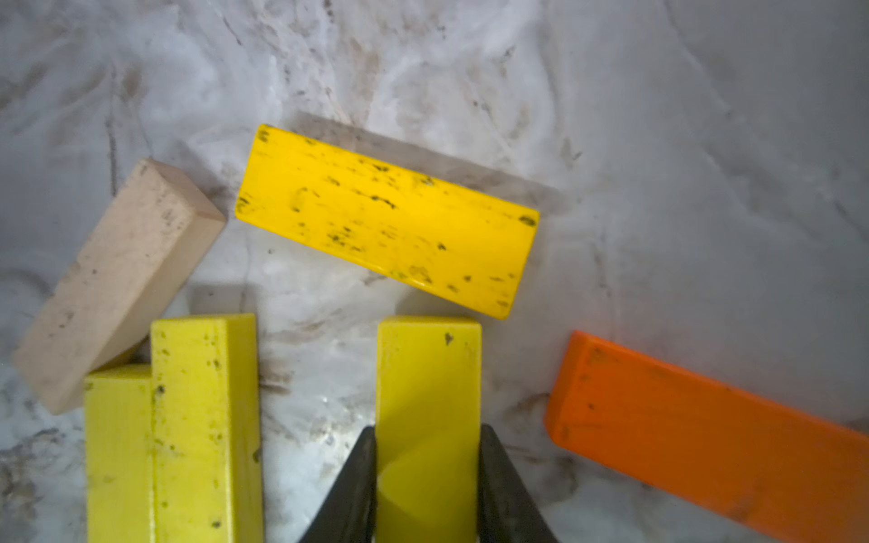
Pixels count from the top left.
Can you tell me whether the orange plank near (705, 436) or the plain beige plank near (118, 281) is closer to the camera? the orange plank
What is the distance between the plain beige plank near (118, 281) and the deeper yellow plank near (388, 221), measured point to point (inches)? 4.0in
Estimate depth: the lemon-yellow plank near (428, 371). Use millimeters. 82mm
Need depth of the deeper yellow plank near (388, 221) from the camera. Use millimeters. 89mm
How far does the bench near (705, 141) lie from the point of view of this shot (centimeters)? 8.8cm
